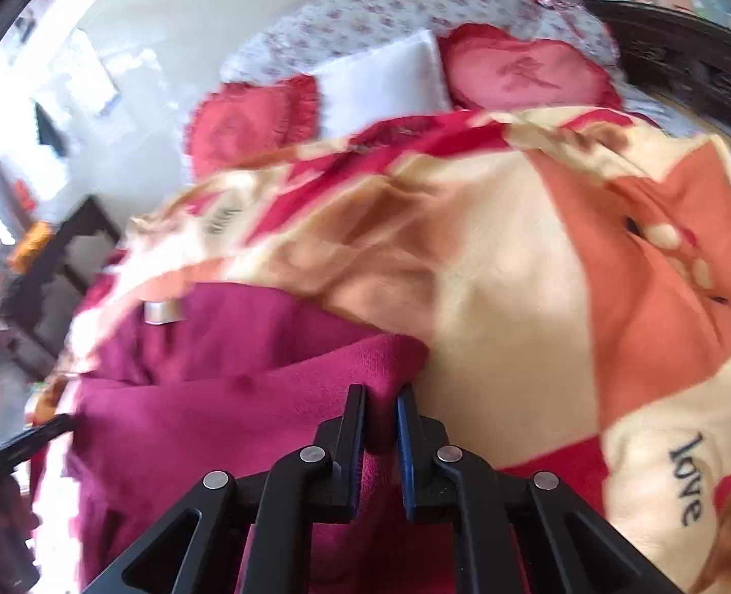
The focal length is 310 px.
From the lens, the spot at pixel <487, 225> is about 18.4 cm away.
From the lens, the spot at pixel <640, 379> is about 11.7 cm away.
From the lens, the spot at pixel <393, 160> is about 27.3 cm away.
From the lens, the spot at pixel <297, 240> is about 21.9 cm away.
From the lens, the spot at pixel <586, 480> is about 10.4 cm away.
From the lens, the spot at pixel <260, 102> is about 58.6 cm away.
